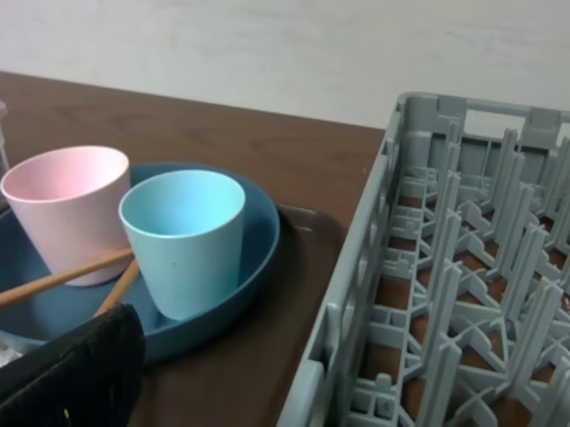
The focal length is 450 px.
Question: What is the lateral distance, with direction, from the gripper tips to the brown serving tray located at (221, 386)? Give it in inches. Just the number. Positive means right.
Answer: -3.1

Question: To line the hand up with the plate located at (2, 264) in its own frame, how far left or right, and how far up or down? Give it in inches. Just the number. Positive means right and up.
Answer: (-9.4, -4.2)

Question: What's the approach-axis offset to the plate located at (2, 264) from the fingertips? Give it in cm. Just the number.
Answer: 17.4

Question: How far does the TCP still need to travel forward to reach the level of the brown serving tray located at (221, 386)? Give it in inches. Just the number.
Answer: 4.7

